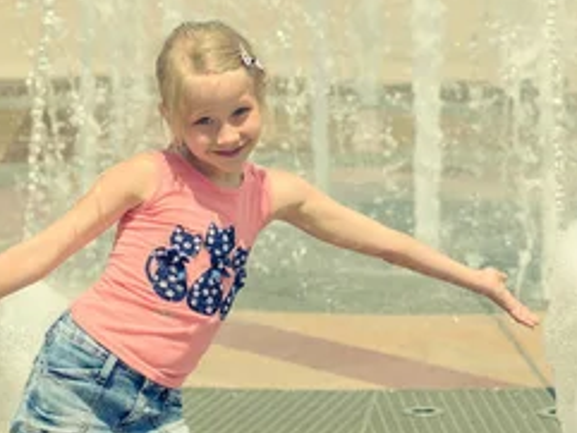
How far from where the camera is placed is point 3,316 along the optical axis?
19.4 feet

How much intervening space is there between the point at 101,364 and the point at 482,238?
6.83m

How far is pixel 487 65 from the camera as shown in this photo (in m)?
18.7

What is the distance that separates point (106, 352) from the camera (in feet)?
15.1

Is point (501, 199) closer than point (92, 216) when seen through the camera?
No

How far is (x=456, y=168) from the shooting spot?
13698mm

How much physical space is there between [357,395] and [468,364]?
66cm

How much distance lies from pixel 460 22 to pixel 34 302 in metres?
16.0

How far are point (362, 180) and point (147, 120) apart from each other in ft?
7.94

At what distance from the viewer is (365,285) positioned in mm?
10358

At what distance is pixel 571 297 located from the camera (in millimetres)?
5504

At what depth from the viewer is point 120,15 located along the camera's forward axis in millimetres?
15473

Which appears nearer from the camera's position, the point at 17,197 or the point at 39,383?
the point at 39,383

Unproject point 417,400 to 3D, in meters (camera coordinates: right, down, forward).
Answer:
(0.42, 0.60, 8.24)

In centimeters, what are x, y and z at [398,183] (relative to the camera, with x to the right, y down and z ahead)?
(56, -17, 1300)

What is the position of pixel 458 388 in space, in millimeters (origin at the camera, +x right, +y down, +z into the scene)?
(566, 574, 8469)

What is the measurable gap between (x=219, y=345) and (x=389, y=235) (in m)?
4.60

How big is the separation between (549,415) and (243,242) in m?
3.52

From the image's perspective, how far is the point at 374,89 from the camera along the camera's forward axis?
53.3ft

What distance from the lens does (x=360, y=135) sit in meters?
15.0

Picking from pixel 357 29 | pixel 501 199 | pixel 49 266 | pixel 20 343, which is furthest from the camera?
pixel 357 29

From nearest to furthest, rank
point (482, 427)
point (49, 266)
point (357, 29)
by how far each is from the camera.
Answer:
point (49, 266), point (482, 427), point (357, 29)

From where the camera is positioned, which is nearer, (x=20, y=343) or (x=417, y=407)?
(x=20, y=343)
